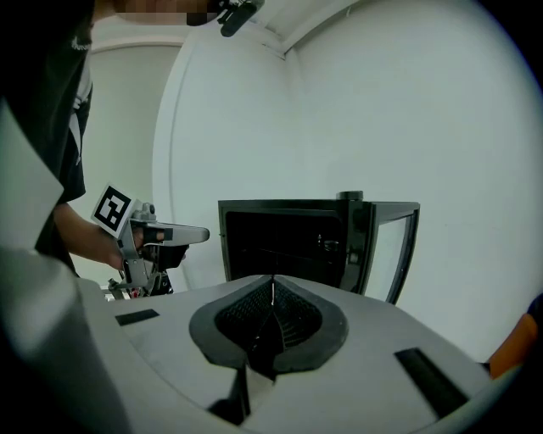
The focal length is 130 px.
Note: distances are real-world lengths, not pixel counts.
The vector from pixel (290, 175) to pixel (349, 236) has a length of 93.9 centimeters.
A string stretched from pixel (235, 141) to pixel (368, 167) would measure 86.6 centimeters.
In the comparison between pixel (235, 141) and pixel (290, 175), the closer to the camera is pixel (235, 141).
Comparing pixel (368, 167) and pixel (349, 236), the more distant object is pixel (368, 167).
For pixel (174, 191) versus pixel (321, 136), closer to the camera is pixel (174, 191).
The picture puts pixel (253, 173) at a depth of 85.9 centimeters.
